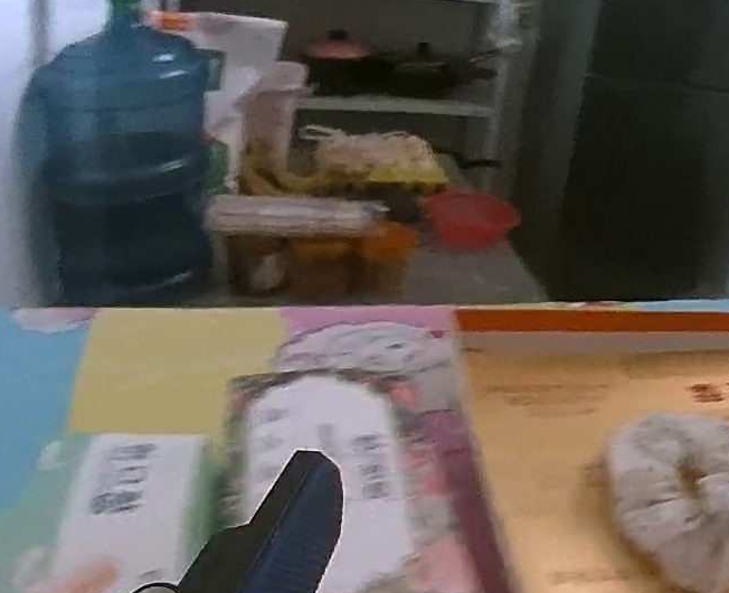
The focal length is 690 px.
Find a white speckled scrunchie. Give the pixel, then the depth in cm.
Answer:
(675, 500), 27.1 cm

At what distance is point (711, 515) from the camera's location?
0.249 m

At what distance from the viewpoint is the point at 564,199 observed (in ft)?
6.515

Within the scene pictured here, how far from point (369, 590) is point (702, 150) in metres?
2.132

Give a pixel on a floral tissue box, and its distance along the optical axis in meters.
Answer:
[363,509], 0.226 meters

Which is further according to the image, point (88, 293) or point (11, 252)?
point (88, 293)

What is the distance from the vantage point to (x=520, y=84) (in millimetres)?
2233

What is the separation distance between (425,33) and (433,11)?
76mm

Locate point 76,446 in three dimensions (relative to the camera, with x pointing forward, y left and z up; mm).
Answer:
(235, 109, -54)

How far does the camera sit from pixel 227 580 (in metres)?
0.086

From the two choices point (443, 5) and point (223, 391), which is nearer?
point (223, 391)

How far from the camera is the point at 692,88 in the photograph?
185.4 cm

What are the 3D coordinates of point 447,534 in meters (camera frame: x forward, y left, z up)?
(0.225, -0.026, -0.081)

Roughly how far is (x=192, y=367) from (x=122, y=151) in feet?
2.111

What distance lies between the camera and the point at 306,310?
0.462m

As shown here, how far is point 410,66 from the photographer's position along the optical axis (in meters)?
2.043

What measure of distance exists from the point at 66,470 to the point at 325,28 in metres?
2.106

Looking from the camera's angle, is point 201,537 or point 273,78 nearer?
point 201,537

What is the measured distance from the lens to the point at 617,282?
7.042 ft
